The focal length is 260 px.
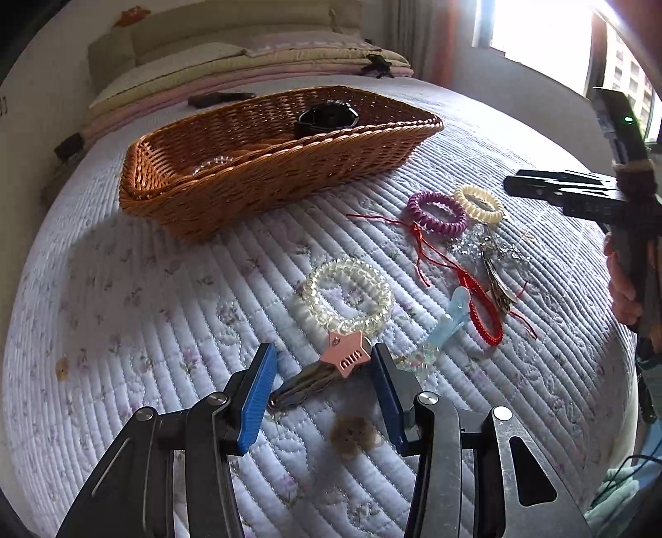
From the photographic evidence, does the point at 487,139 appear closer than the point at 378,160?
No

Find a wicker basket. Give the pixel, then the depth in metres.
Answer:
(257, 182), 0.145 metres

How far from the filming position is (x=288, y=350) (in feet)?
0.41

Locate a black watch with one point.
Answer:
[326, 118]

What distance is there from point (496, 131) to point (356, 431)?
2.339 feet

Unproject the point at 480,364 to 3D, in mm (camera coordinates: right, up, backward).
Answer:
(86, -46, -120)

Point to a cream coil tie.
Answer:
(480, 203)

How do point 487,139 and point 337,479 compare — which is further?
point 487,139

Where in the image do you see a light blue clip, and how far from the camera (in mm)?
(448, 318), 124 mm

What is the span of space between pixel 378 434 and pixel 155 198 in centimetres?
16.0

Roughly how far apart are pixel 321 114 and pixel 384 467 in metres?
0.30

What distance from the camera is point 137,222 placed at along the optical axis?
19.2 cm

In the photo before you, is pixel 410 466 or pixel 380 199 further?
pixel 380 199

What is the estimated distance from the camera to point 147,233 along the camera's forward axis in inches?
7.14

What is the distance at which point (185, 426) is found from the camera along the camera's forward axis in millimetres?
66

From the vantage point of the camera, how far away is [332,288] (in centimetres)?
15.1

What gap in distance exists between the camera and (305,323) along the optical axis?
0.14m

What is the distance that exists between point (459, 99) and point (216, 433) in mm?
1208

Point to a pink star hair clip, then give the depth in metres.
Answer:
(345,358), 0.116 metres

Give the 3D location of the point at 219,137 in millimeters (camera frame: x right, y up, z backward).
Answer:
(-121, 165, -237)

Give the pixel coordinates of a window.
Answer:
(542, 37)

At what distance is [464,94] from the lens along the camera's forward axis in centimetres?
132.0

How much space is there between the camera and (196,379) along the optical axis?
0.11 meters
